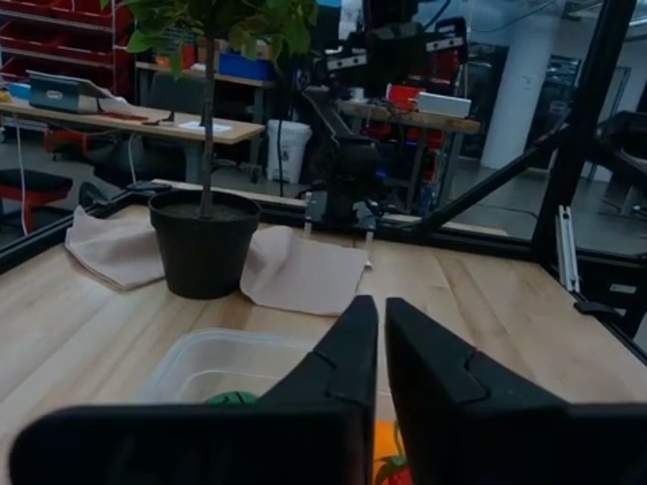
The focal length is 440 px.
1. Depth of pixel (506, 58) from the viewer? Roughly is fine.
195 inches
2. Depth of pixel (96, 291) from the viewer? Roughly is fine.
19 inches
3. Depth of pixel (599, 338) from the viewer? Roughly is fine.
21 inches
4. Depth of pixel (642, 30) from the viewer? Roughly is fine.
191 inches
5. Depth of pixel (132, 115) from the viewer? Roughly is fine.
90 inches
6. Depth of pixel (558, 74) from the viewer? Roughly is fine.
195 inches
